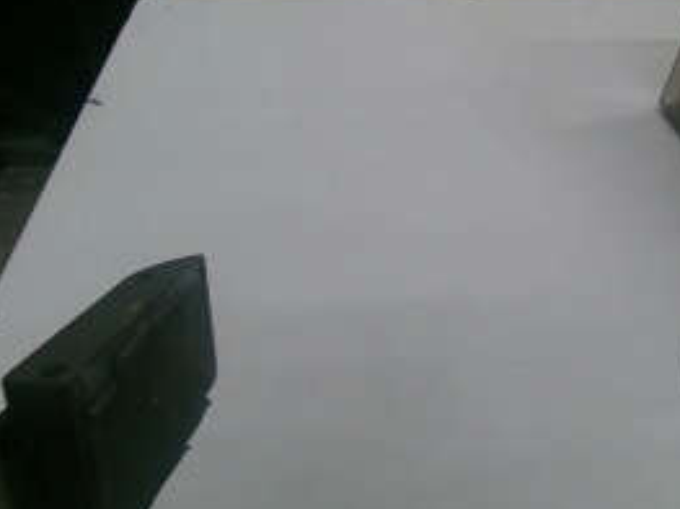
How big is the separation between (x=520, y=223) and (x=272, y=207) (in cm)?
9.4

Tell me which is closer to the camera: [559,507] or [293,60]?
[559,507]

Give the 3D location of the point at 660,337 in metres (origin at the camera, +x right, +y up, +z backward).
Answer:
(0.101, -0.026, -0.166)

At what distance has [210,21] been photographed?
33.8cm

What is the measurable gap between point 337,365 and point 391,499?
0.042 m

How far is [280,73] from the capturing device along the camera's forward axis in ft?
0.960

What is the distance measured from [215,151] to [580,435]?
17.9 centimetres

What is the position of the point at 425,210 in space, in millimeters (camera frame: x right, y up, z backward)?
(33, 17, -213)

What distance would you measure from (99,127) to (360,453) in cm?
19.3

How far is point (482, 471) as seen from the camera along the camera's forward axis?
13.8 centimetres

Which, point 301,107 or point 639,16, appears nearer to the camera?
point 301,107

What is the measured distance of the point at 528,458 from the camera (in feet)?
0.459

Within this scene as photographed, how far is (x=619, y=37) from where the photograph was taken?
32.0 centimetres

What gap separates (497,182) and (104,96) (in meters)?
0.187

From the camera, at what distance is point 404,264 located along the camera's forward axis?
0.631ft

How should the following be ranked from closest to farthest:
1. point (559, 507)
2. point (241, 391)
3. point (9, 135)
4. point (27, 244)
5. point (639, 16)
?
point (559, 507) < point (241, 391) < point (27, 244) < point (639, 16) < point (9, 135)

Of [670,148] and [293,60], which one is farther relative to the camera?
[293,60]

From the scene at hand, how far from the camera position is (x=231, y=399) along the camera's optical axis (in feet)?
0.516

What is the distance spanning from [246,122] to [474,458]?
0.592ft

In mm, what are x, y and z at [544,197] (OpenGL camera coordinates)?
(82, 23, -218)

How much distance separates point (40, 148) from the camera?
1.378m

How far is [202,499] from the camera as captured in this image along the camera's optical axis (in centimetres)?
13.7

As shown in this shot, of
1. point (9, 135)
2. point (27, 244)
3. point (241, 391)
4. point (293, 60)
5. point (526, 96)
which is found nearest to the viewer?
point (241, 391)
